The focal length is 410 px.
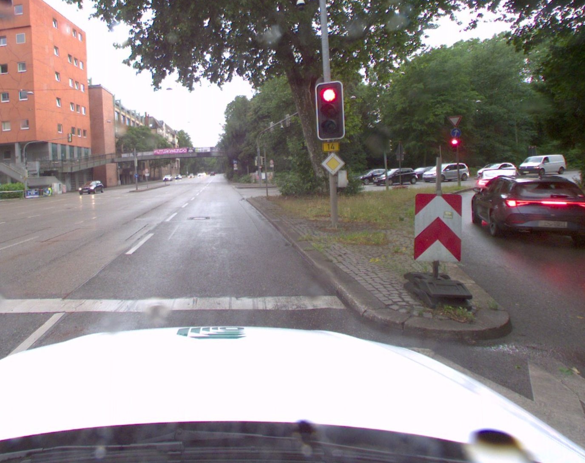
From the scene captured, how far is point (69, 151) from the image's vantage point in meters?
58.3

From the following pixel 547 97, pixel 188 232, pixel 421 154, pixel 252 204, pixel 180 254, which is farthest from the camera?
pixel 421 154

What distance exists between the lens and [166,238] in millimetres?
9724

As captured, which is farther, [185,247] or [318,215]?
[318,215]

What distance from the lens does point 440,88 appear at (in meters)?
58.1

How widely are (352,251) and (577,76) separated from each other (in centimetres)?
1650

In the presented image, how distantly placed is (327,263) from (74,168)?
187 ft

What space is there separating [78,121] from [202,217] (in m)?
59.3

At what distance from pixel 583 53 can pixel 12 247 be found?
71.0ft

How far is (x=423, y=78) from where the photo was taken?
58900 millimetres

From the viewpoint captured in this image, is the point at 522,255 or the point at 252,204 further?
the point at 252,204

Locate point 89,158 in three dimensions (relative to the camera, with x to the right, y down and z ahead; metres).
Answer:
(-35.27, -12.02, 65.38)

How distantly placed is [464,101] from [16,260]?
2317 inches

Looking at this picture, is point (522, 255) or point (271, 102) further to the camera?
point (271, 102)

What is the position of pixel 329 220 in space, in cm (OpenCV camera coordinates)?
(90, -34, 1198)

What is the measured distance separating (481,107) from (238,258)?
67.9m

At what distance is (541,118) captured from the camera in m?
25.4

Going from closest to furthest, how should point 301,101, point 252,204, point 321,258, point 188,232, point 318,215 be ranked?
point 321,258, point 188,232, point 318,215, point 252,204, point 301,101

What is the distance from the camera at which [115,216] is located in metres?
15.3

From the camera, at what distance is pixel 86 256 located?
738 centimetres

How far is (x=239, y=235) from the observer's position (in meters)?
10.1

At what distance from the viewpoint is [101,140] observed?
70.8m

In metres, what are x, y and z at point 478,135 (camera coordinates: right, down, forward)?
(25.79, -13.90, 64.99)
